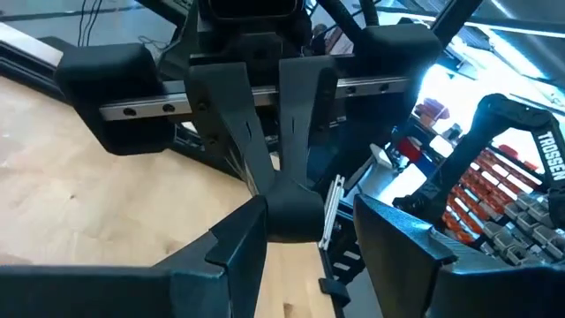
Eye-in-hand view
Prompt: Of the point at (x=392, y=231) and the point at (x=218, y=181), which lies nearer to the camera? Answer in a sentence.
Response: Comparing how far the point at (x=392, y=231) and the point at (x=218, y=181) are from the camera, the nearer is the point at (x=392, y=231).

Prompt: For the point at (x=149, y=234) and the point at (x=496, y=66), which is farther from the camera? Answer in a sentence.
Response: Of the point at (x=149, y=234) and the point at (x=496, y=66), the one farther from the camera is the point at (x=496, y=66).

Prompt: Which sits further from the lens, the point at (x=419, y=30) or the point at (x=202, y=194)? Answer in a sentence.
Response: For the point at (x=202, y=194) versus the point at (x=419, y=30), the deeper object is the point at (x=202, y=194).

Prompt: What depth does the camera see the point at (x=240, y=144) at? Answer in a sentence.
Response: The distance from the camera to the point at (x=240, y=144) is 12.3 cm.

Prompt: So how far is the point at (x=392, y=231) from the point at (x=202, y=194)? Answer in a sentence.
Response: The vector from the point at (x=392, y=231) to the point at (x=202, y=194) has a length of 44.5 cm.

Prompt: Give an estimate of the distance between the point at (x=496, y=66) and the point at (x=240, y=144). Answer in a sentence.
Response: The point at (x=496, y=66) and the point at (x=240, y=144) are 515.8 cm apart.

